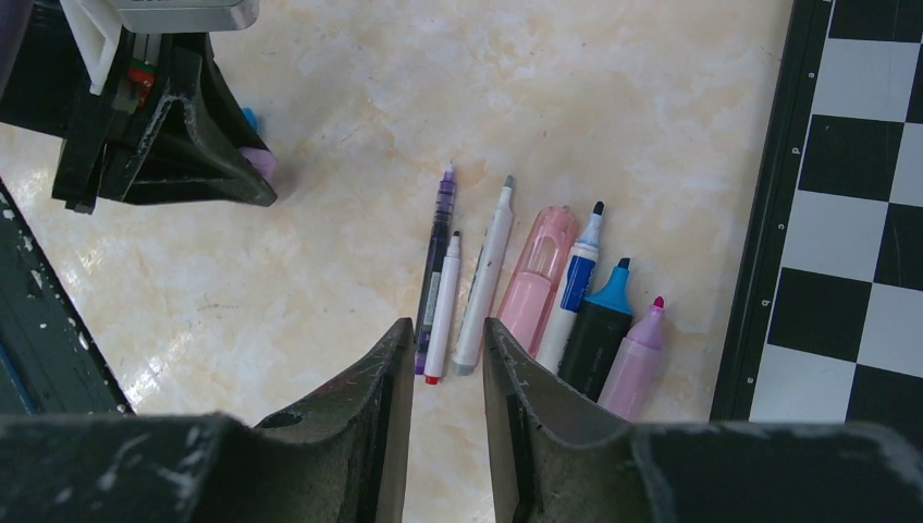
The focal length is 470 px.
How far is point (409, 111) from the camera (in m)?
0.285
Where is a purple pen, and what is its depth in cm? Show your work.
Pixel: (440, 233)
Edges: (416, 373), (451, 166)
Apparent size = √((451 − 416)² + (373 − 166)²) = 210 px
True size ≈ 11.8 cm
Distance = focal length × true size ÷ apparent size = 470 × 11.8 ÷ 210 = 26.4 cm
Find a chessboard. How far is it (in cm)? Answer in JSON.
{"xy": [822, 362], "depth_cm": 20.5}
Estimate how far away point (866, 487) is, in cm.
3.2
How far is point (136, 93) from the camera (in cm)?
17.3
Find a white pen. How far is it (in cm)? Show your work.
Pixel: (450, 266)
Edges: (431, 384), (457, 230)
Apparent size = √((457 − 431)² + (384 − 230)²) = 156 px
True size ≈ 8.6 cm
Distance = focal length × true size ÷ apparent size = 470 × 8.6 ÷ 156 = 25.9 cm
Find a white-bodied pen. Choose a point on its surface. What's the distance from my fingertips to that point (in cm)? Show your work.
Where the fingertips would meet: at (449, 330), depth ≈ 14.9 cm
White-bodied pen: at (497, 233), depth ≈ 25.6 cm
Forward = object depth − fingertip depth = 25.6 − 14.9 = 10.7 cm
Right of the fingertips ≈ 2.4 cm
Down from the fingertips ≈ -3.7 cm
Straight-line distance = √(forward² + right² + down²) = √(10.7² + 2.4² + (-3.7)²) = 11.6 cm
